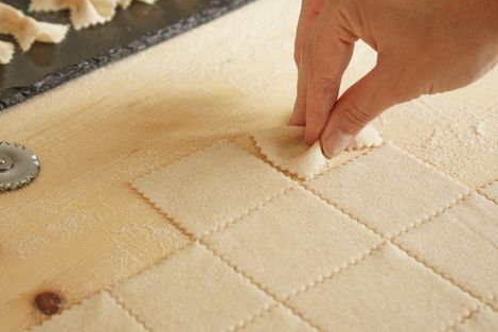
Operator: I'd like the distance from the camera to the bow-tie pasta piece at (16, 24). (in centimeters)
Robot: 65.9 centimeters.
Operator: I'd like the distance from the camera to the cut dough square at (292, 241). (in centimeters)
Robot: 53.2 centimeters.
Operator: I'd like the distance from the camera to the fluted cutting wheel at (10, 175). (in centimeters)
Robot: 56.3 centimeters.
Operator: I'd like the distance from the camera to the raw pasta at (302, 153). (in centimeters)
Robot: 57.4 centimeters.
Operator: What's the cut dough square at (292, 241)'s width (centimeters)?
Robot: 4.8 centimeters.
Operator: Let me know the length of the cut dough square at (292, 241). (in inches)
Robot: 3.0 inches.
